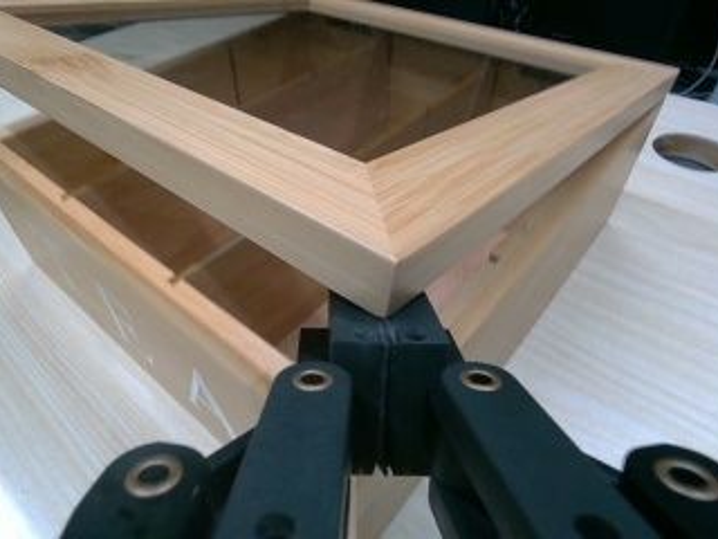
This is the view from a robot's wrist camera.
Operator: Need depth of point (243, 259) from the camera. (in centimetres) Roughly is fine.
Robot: The depth is 17 centimetres.
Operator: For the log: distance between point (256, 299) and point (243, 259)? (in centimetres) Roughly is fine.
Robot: Straight line: 2 centimetres.
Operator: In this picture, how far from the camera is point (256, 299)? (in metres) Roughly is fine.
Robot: Around 0.18 metres.
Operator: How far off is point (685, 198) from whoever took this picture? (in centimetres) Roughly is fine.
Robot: About 30 centimetres from the camera.
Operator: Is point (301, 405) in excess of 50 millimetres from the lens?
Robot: Yes
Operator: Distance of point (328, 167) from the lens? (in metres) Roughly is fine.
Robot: Maybe 0.10 metres.
